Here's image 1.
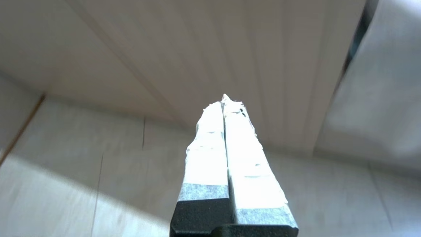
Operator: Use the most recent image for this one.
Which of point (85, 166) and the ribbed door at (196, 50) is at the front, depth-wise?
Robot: ribbed door at (196, 50)
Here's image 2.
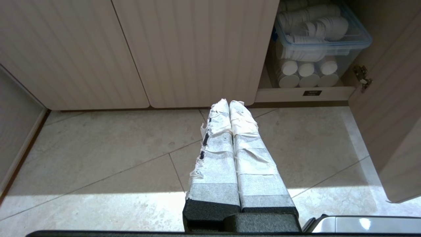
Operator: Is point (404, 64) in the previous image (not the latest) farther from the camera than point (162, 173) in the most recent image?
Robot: Nope
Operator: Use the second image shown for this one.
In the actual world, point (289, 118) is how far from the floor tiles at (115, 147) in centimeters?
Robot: 73.1
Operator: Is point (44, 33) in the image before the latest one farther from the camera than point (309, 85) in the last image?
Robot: Nope
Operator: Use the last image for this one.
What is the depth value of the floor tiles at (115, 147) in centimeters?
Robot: 83.8
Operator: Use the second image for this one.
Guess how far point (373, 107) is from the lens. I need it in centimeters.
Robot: 77.2
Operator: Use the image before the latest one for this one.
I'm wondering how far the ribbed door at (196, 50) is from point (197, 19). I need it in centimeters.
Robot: 7.7
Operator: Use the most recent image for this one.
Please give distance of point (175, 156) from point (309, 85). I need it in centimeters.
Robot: 61.6
